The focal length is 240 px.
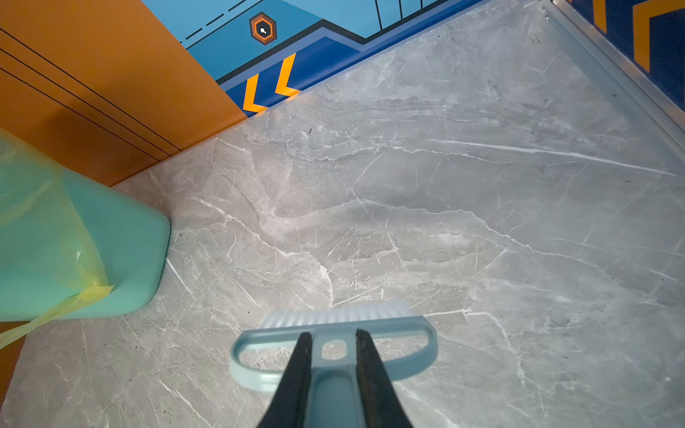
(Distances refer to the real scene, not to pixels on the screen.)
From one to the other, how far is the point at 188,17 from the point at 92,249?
35.4 cm

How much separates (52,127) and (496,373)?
33.08 inches

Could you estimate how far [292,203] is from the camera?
39.1 centimetres

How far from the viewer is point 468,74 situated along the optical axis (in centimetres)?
35.5

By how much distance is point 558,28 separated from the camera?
0.334 meters

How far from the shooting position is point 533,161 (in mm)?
282

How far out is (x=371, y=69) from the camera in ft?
1.424

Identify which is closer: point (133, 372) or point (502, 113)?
point (502, 113)

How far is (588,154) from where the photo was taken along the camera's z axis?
264 millimetres

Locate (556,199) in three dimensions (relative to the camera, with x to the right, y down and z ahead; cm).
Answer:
(24.1, -0.7, 26.0)

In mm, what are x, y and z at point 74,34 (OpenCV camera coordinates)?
(-404, -252, 375)

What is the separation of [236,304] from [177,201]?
27.3 cm

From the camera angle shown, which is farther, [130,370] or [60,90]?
[60,90]

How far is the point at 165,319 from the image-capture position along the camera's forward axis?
0.403 m

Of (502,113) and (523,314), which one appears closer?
(523,314)

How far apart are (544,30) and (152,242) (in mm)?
691

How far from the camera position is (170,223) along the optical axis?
48.7 centimetres
